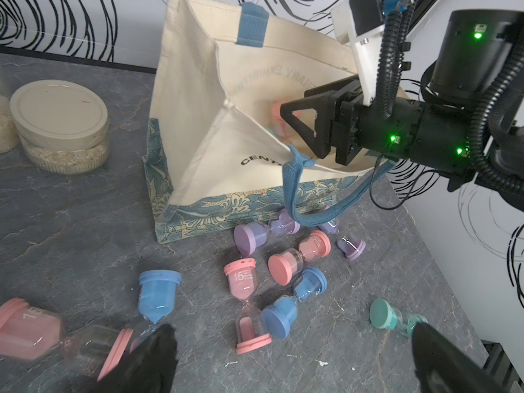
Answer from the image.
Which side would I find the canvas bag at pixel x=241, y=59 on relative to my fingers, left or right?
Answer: left
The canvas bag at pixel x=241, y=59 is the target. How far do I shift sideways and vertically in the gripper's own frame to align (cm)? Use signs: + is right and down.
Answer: [-6.1, -7.9]
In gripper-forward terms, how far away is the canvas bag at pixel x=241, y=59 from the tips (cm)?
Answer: 26.7
